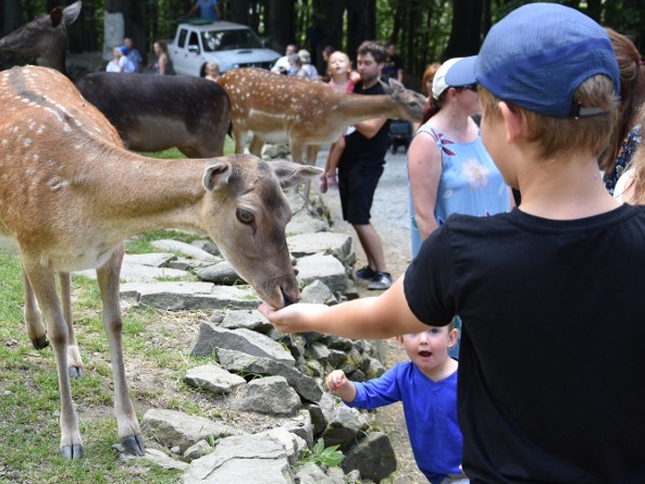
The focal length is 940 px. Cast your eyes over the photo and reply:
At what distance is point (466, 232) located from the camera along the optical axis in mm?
1893

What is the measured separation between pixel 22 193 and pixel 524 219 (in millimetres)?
3234

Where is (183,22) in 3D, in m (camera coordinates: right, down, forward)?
(-3.79, -5.98, 25.45)

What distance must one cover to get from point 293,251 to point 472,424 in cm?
677

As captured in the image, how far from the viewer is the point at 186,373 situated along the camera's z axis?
5392 mm

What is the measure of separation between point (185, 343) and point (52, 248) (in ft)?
5.64

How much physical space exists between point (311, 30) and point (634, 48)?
25.0 meters

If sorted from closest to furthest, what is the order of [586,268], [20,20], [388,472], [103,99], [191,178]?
[586,268] → [191,178] → [388,472] → [103,99] → [20,20]

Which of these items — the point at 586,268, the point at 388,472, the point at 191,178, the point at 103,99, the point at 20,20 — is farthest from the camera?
the point at 20,20

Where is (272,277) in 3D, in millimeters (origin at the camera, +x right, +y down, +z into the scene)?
(-216, 154, 4046)

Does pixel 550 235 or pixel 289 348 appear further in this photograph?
pixel 289 348

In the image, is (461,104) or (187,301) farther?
(187,301)

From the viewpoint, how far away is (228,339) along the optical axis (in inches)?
226

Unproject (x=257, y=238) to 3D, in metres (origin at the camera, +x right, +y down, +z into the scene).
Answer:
(-0.28, -0.01, 4.09)

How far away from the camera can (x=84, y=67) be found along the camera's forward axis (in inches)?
1016

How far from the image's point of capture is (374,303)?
210cm

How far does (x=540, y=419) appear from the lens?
1911mm

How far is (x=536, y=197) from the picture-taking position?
192 cm

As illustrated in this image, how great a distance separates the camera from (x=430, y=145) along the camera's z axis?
4764 millimetres

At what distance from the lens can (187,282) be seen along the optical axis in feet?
23.3

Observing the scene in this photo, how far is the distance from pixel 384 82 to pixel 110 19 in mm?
12698

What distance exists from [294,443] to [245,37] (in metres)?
20.3

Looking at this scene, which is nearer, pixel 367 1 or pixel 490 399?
pixel 490 399
